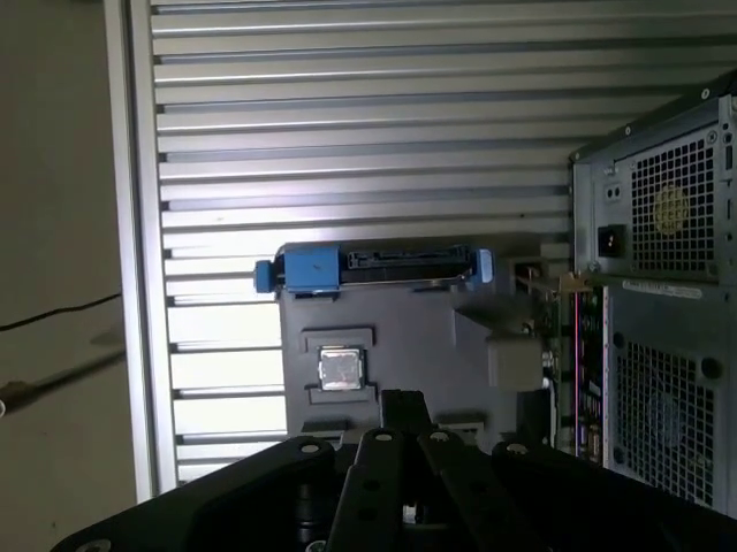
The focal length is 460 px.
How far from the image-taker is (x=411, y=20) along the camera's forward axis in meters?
0.370

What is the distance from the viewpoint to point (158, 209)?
0.374 meters

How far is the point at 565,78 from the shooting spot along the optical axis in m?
0.373

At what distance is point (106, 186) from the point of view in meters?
1.150

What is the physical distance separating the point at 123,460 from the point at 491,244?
122.5 cm

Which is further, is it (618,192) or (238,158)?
(238,158)

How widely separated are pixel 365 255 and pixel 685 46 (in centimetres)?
35.3

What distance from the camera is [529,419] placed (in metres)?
0.325

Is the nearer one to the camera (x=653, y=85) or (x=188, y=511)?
(x=188, y=511)

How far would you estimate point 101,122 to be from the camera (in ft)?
3.755

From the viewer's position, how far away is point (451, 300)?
1.224 feet

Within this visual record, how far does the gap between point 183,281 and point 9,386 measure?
1.166 meters

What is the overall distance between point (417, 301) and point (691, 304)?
0.187 meters

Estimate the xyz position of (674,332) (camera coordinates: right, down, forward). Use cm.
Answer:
(17.3, 2.9, 25.6)

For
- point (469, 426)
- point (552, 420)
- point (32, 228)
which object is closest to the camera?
point (552, 420)

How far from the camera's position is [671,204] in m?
0.276

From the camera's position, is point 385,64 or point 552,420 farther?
point 385,64

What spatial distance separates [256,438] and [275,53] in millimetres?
322

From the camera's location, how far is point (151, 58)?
36.8cm

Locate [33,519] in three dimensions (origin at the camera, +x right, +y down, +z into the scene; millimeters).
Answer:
(-907, 644, 1219)

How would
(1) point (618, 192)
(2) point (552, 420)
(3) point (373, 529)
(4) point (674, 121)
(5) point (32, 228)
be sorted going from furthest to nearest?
(5) point (32, 228), (1) point (618, 192), (2) point (552, 420), (4) point (674, 121), (3) point (373, 529)

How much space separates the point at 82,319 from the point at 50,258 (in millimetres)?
177

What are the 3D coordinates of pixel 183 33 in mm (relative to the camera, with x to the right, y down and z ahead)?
(-152, -203, 368)
